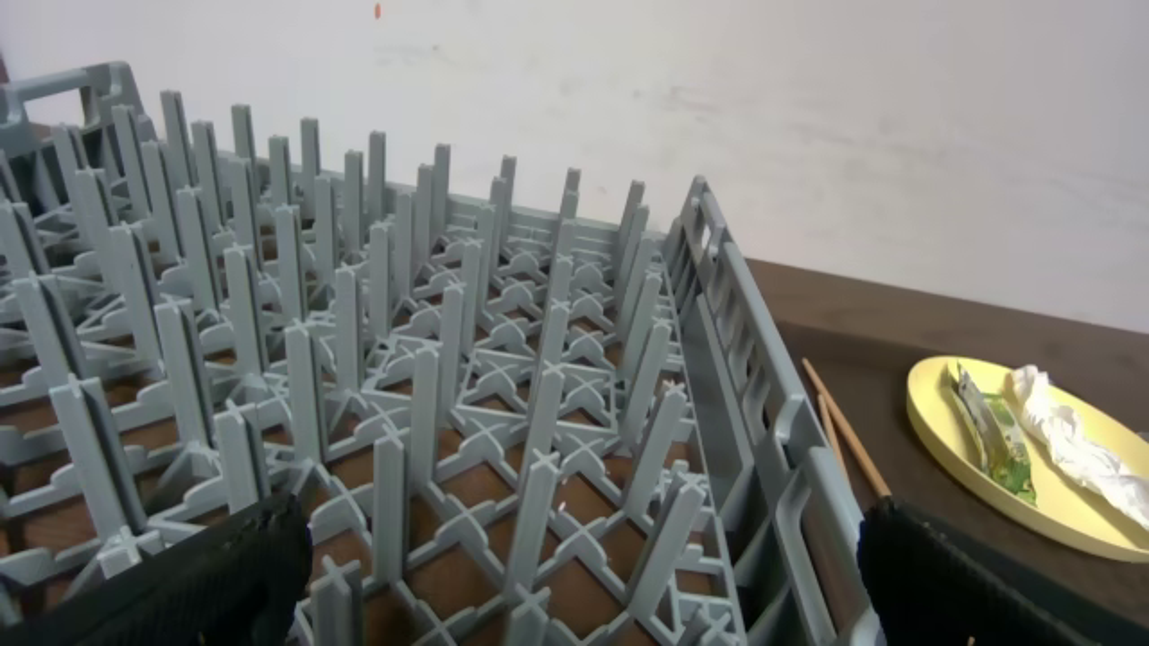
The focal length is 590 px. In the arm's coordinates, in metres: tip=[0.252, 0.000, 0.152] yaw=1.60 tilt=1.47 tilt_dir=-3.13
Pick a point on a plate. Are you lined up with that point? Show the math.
Plate: at (1070, 517)
Where the gripper would land if lowered straight down: below the picture
Gap right in the picture ≈ 0.345 m
Gap up in the picture ≈ 0.181 m
Picture right, in the arm's axes = (cos(yaw), sin(yaw)) = (cos(1.60), sin(1.60)) = (-0.029, 1.000)
Picture up, in the arm's axes = (-sin(yaw), cos(yaw)) = (-1.000, -0.029)
Move = gap right × picture right + gap up × picture up = 0.345 × (-0.029, 1.000) + 0.181 × (-1.000, -0.029) = (-0.191, 0.340) m
Goal = tip + move = (0.252, 0.000) + (-0.191, 0.340) = (0.061, 0.340) m
Distance to move = √((-0.191)² + 0.340²) = 0.390 m
Lined up (within 0.02 m)? 0.390 ≥ 0.02, so no
